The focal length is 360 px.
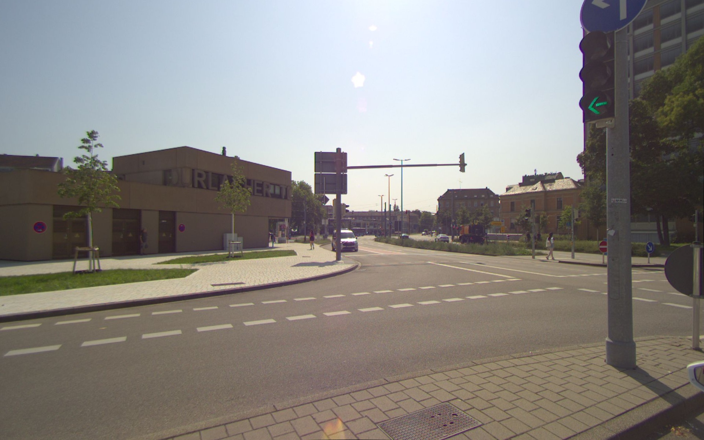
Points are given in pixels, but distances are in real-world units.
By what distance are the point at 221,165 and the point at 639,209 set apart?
4426 cm

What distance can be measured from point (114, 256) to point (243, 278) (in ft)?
45.3

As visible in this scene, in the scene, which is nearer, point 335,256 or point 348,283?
point 348,283

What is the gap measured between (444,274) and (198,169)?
22519mm

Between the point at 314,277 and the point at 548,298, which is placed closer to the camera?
the point at 548,298

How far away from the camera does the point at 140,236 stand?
74.7ft

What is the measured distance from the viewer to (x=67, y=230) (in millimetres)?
20139

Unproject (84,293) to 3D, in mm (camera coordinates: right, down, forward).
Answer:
(-6341, 1606, 8474)

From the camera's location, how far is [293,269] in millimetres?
13430

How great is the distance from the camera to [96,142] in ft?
48.5

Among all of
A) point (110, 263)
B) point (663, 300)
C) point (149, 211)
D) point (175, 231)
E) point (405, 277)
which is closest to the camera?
point (663, 300)

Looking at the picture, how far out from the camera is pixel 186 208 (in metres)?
26.7

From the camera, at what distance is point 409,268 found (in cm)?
1415

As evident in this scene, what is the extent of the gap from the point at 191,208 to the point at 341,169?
13.0 m

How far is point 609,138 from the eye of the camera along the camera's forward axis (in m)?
37.4

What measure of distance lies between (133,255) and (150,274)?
1102 centimetres

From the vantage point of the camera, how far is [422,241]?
39.1m

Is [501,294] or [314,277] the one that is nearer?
[501,294]

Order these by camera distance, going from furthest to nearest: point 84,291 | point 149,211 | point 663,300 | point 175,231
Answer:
point 175,231 → point 149,211 → point 84,291 → point 663,300

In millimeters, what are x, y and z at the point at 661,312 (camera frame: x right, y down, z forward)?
(5365, 1512, 6307)

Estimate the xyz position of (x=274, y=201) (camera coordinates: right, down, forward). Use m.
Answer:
(-7.91, -2.03, 35.68)

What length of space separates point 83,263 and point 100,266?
5.41ft

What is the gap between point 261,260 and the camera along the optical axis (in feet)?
58.6
